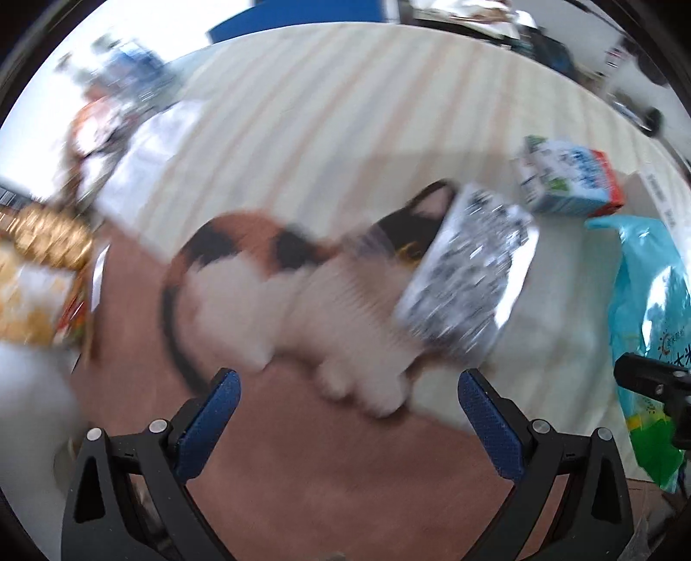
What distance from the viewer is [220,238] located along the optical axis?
0.18 meters

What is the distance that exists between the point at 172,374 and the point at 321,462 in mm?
140

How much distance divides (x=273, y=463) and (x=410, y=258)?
165 millimetres

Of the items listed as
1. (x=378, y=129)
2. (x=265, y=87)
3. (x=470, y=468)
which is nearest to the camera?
(x=470, y=468)

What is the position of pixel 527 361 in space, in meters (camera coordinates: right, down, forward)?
(0.110, 0.042, 0.128)

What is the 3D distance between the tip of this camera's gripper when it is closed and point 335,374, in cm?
2.7

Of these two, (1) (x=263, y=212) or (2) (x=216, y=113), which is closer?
(1) (x=263, y=212)

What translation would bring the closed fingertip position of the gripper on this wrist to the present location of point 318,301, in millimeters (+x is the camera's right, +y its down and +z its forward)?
(-16, -28, 30)

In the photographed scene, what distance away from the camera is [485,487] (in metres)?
0.12

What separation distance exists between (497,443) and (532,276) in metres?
0.11

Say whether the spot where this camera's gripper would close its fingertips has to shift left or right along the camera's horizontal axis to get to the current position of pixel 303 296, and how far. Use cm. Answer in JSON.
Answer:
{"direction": "left", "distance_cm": 2.6}

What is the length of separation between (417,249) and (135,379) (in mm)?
281

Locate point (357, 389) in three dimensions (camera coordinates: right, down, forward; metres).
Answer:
(0.007, 0.058, 0.148)

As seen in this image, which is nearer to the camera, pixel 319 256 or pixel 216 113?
pixel 319 256

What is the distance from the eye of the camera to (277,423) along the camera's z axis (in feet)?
0.51

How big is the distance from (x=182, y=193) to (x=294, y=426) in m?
0.22

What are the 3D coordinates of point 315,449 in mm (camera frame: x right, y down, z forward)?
(-19, 101, 148)

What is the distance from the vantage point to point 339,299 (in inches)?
6.22

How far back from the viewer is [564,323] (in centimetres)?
12.5

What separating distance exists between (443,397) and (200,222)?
0.22 m

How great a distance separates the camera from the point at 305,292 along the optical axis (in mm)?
163

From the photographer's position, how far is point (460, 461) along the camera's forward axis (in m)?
0.13

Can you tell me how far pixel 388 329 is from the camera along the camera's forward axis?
0.15 metres

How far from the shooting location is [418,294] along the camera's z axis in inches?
5.83

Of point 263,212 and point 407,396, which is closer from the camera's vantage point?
point 407,396

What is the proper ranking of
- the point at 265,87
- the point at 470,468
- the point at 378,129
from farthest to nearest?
the point at 265,87 > the point at 378,129 > the point at 470,468

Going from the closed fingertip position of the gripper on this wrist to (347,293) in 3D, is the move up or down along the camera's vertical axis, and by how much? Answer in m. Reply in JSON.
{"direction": "up", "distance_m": 0.034}
